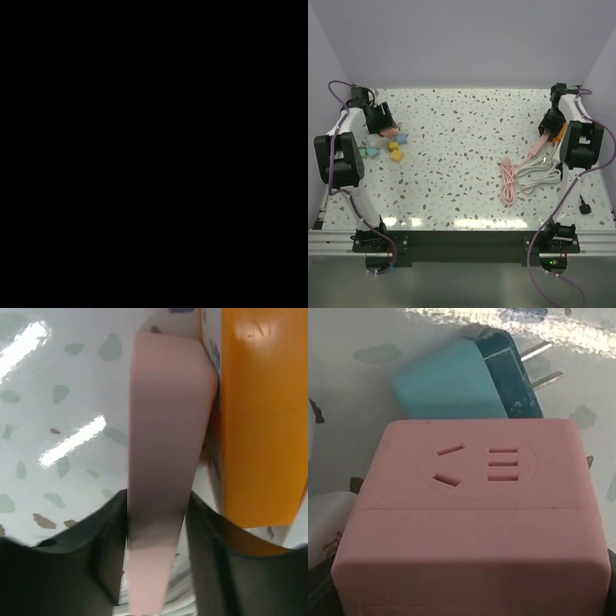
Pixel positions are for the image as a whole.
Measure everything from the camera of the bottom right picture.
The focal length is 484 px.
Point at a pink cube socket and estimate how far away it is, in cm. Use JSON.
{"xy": [474, 562], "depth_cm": 9.8}
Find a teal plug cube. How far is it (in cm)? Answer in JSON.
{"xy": [466, 381], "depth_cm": 16.5}
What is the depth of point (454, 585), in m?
0.10
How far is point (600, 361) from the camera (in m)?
0.21
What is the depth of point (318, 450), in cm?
18.2
